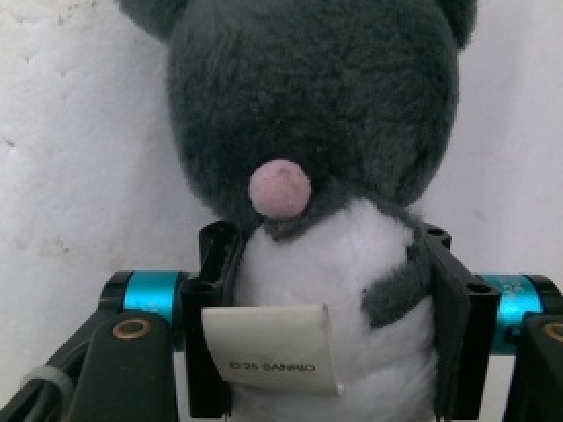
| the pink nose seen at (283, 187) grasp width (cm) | 1.0 |
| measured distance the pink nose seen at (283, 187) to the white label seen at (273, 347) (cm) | 2.6 |
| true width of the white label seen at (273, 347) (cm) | 2.1 |
